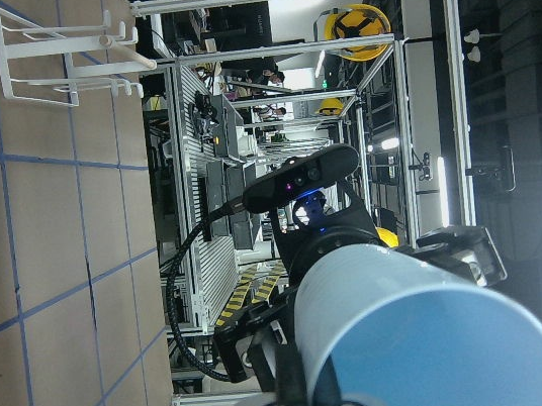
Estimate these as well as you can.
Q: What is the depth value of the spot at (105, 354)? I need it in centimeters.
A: 97.3
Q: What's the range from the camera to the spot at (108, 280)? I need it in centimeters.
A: 102.6
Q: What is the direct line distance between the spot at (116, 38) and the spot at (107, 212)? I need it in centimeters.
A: 45.7
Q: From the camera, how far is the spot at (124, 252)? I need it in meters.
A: 1.138
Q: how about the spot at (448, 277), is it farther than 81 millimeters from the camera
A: yes
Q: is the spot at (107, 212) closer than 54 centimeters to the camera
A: no
